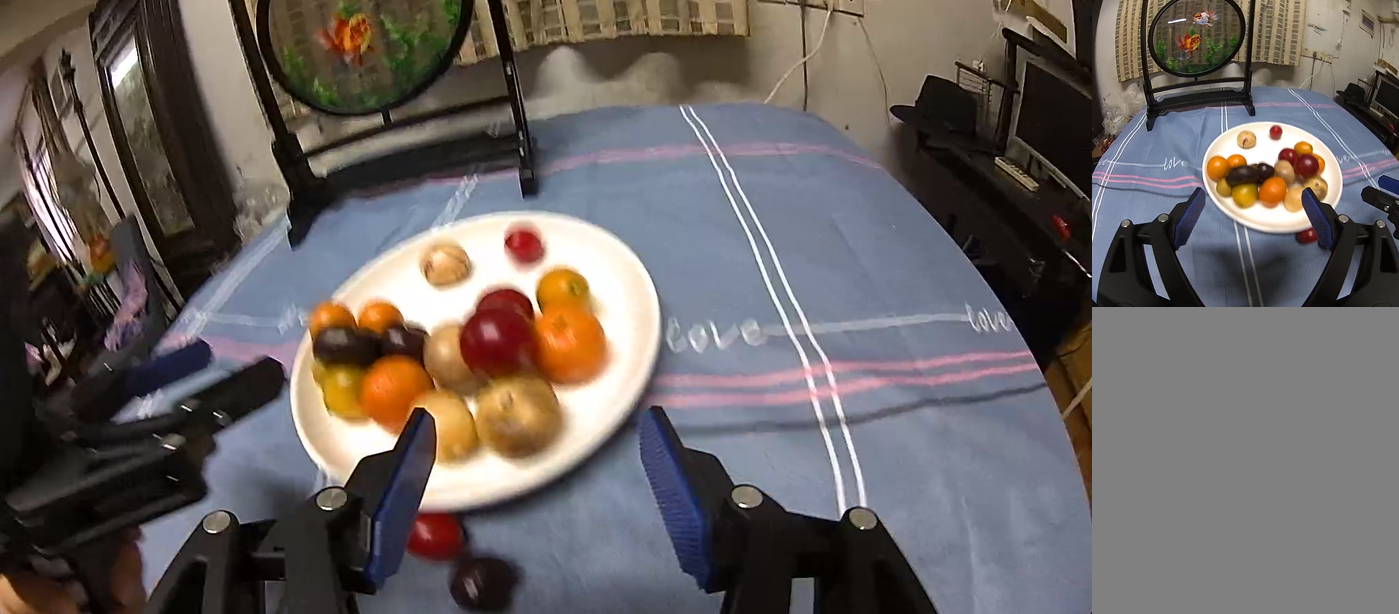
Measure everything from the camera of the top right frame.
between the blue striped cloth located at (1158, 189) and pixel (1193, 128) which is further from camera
pixel (1193, 128)
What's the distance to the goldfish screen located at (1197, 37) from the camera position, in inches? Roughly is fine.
12 in
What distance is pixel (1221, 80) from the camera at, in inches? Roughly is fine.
16 in
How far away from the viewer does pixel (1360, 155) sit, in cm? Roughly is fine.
30 cm
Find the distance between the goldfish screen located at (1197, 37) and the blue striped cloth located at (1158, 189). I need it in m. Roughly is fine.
0.41 m
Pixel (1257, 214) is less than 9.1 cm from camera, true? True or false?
false
